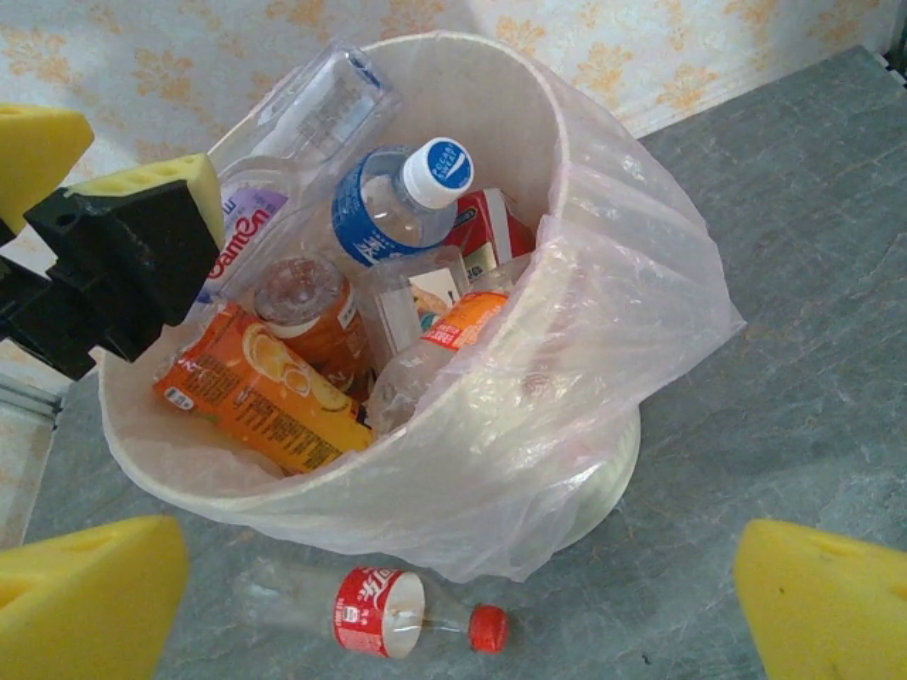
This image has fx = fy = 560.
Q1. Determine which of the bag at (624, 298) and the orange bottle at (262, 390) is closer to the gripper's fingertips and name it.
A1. bag

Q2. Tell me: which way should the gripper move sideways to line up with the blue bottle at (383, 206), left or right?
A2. left

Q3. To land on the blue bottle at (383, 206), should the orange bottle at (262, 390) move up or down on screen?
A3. up

